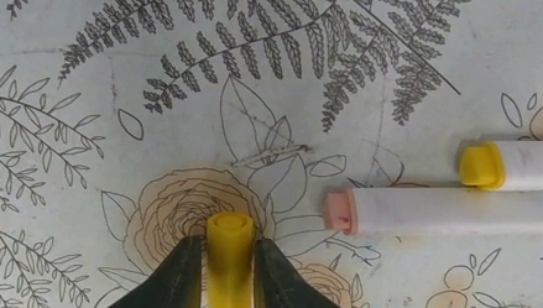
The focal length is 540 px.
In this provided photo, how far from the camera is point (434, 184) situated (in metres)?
0.150

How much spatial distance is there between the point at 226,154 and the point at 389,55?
47 millimetres

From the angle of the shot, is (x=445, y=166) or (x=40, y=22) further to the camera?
(x=445, y=166)

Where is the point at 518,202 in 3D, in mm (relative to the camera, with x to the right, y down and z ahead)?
(65, 13, 146)

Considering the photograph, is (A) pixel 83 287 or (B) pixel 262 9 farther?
(A) pixel 83 287

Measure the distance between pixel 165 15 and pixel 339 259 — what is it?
8.3 centimetres

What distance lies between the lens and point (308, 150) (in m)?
0.143

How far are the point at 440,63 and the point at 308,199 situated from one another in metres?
0.048

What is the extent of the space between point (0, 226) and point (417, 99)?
11.7 cm

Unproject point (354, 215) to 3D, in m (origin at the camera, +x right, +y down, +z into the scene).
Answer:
(0.021, 0.016, 0.139)

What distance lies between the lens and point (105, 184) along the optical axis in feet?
0.461

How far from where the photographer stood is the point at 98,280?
15.1cm

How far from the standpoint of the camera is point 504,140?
147 mm

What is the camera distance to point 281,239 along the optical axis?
0.152 meters

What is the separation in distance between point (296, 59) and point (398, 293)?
3.11 inches

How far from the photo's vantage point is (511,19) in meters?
0.135

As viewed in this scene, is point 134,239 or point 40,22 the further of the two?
point 134,239

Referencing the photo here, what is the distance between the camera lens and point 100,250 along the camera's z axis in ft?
0.484

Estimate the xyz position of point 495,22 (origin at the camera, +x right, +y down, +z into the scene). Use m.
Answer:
(0.054, -0.031, 0.135)

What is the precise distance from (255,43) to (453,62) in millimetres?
49

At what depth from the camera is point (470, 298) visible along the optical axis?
0.548 feet
